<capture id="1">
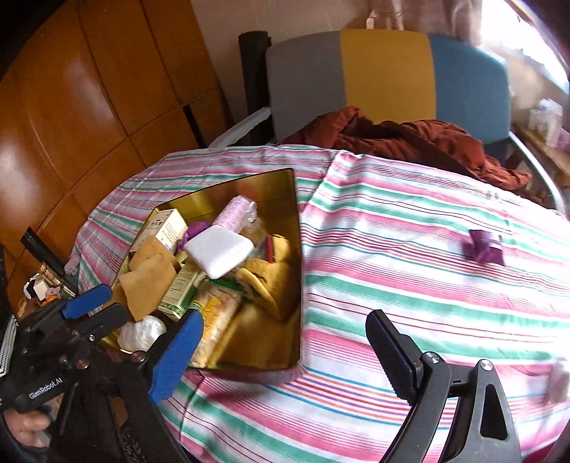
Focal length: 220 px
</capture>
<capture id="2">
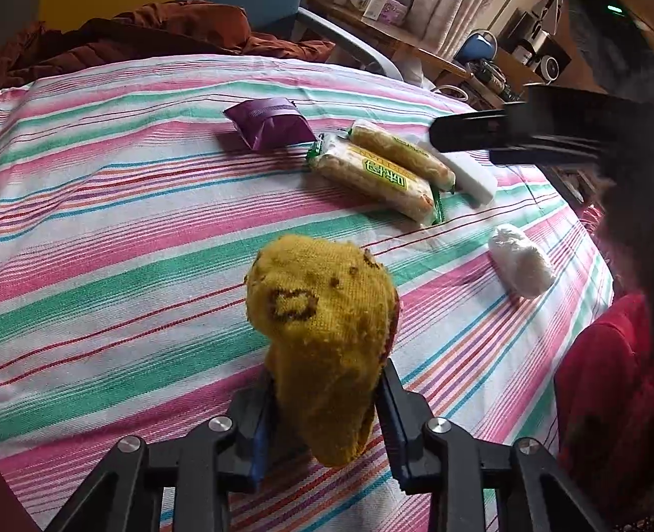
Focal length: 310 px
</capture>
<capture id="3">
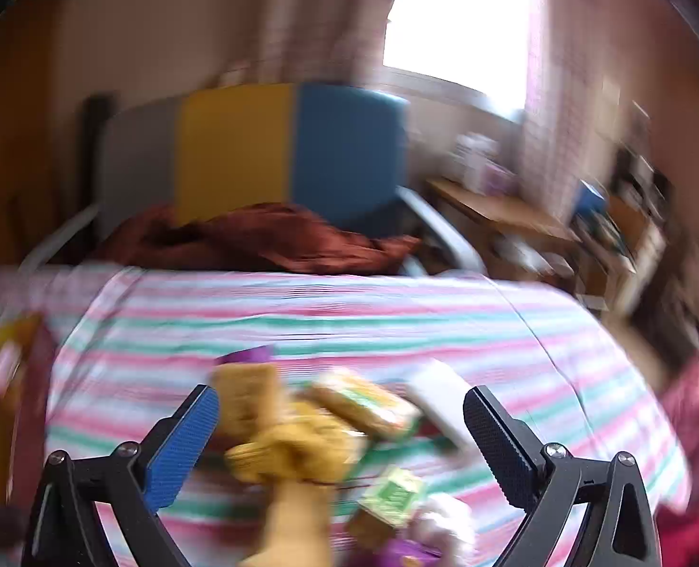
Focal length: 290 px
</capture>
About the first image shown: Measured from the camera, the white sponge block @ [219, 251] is 23 cm away.
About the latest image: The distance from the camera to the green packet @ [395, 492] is 16 cm.
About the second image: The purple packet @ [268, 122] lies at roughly 20 cm from the camera.
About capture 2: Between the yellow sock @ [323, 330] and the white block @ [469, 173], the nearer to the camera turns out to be the yellow sock.
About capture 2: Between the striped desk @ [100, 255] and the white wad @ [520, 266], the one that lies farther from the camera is the white wad.
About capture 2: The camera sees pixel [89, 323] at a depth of 10 cm.
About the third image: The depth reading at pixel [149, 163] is 78 cm.
